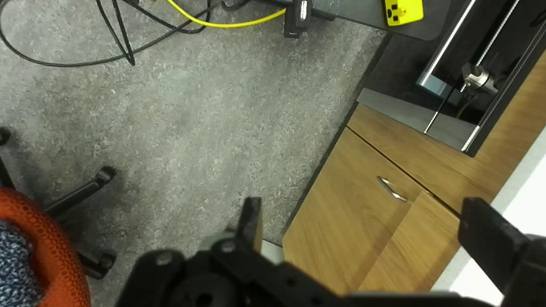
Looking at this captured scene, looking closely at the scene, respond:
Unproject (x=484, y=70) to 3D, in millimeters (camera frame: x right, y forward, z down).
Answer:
(338, 578, -132)

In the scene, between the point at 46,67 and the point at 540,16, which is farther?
the point at 46,67

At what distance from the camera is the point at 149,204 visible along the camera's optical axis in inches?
53.52

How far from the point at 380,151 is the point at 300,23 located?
0.483 metres

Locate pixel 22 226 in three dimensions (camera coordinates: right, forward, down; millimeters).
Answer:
(-553, 834, 162)

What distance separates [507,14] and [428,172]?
1.020ft

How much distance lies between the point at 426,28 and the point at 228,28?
2.755 feet

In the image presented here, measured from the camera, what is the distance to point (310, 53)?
123.1 cm

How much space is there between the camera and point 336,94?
1.270 metres

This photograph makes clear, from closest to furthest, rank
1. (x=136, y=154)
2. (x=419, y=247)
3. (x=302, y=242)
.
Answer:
(x=419, y=247) < (x=302, y=242) < (x=136, y=154)

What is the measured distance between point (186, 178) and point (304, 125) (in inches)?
18.21

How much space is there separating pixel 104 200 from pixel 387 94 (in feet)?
3.431

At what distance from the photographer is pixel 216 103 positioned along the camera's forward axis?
1.264 meters

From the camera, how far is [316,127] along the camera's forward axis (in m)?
1.297

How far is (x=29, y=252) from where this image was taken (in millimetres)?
817

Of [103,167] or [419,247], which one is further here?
[103,167]

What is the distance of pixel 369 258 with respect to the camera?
0.701 m

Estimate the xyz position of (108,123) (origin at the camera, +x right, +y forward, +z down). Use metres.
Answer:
(-0.555, 1.273, -0.102)

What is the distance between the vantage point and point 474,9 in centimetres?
65.4

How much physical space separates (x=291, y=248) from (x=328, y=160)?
0.301 m

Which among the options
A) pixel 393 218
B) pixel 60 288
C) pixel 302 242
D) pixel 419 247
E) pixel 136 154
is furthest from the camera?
pixel 136 154

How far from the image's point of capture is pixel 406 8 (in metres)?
0.434

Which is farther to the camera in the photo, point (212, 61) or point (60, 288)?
point (212, 61)
